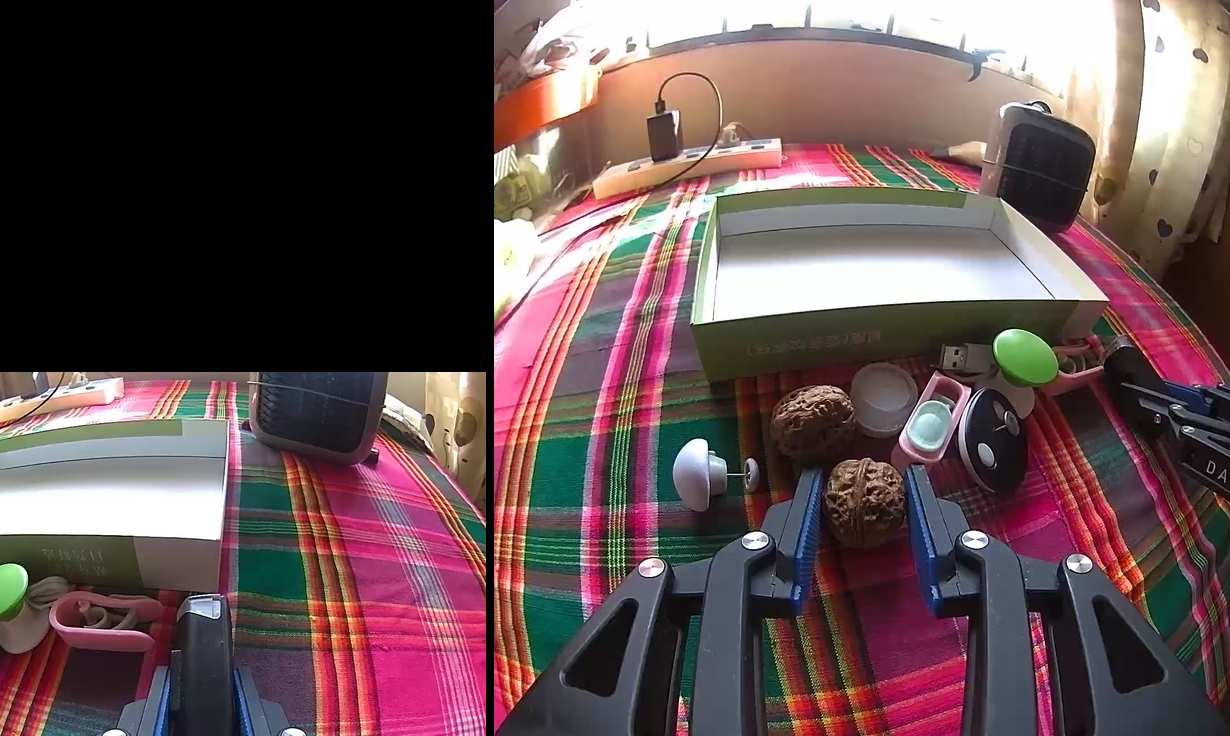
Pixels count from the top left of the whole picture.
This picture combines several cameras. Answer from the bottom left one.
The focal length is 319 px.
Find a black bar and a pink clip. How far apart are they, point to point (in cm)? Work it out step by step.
Black bar: pixel (204, 679), depth: about 10.2 cm
Pink clip: pixel (103, 625), depth: about 13.5 cm
Gap across the image: about 4.6 cm
Depth gap = 13.5 - 10.2 = 3.3 cm
Total distance = sqrt(gap across the image^2 + depth gap^2) = sqrt(4.6^2 + 3.3^2) = 5.7 cm
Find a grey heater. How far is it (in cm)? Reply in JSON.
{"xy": [317, 387], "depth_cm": 19.9}
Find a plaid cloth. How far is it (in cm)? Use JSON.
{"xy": [382, 612], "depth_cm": 14.9}
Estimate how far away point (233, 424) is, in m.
0.310
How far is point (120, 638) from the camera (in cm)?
12.7
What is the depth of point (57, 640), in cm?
14.3
